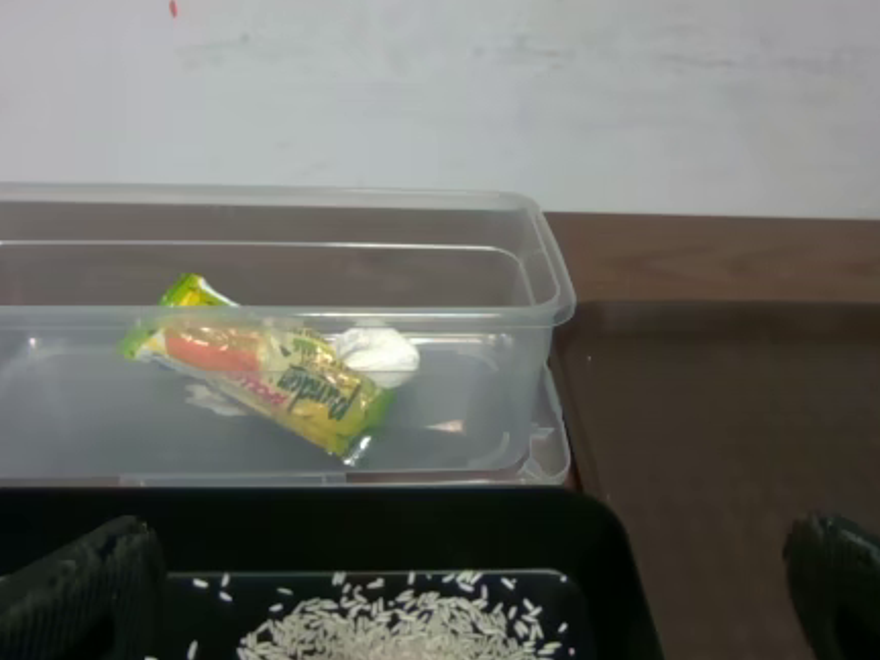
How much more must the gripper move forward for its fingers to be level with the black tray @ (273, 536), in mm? Around 130 mm
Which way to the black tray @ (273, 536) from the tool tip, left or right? Left
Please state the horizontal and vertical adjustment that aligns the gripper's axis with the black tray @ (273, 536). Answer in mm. 80 mm to the left, 127 mm down
